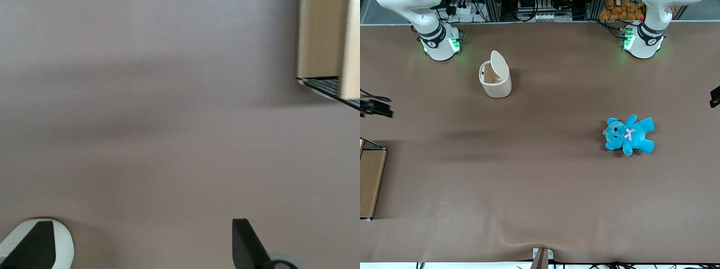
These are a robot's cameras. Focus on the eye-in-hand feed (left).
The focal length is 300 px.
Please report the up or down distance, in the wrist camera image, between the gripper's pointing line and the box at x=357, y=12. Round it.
Up 14 centimeters.
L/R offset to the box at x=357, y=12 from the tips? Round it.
Right 23 centimeters.
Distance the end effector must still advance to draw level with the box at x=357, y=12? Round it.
20 centimeters.
